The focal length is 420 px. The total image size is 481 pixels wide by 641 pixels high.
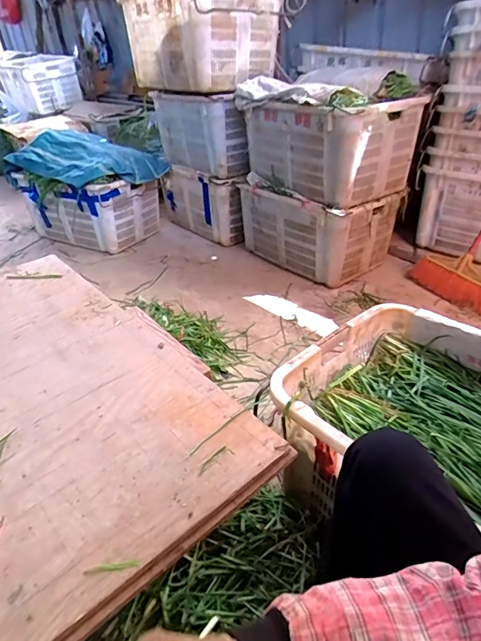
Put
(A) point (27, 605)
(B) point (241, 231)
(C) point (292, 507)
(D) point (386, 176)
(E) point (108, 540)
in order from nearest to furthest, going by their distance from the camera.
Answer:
(A) point (27, 605)
(E) point (108, 540)
(C) point (292, 507)
(D) point (386, 176)
(B) point (241, 231)

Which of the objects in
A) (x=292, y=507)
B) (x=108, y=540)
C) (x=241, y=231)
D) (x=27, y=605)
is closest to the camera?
(x=27, y=605)

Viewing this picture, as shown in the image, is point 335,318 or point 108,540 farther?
point 335,318

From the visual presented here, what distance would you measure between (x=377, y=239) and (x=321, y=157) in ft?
1.52

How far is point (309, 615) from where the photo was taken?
11.38 inches

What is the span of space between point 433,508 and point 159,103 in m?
2.05

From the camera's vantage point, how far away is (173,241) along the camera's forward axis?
2134 mm

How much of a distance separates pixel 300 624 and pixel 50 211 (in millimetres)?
2146

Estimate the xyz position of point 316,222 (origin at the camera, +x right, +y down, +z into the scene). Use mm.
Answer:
(287, -369, 1584)

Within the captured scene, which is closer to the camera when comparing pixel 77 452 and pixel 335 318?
pixel 77 452

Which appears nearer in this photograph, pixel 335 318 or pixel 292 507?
pixel 292 507

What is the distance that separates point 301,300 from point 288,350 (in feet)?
1.06

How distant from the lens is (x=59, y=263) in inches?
43.44

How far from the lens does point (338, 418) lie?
817mm

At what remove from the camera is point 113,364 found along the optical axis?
785mm

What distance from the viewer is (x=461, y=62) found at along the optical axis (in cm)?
149.2

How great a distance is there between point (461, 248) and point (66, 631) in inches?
72.79

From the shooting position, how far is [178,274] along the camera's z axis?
6.103 ft

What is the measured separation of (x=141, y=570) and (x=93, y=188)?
170.2 centimetres

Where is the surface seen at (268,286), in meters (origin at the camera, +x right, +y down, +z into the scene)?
(0.122, -0.148, 1.844)

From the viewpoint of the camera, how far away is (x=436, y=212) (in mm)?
1795

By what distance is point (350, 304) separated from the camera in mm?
1621

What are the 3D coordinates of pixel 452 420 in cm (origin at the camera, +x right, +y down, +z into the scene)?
(40.8, 19.2, 80.8)
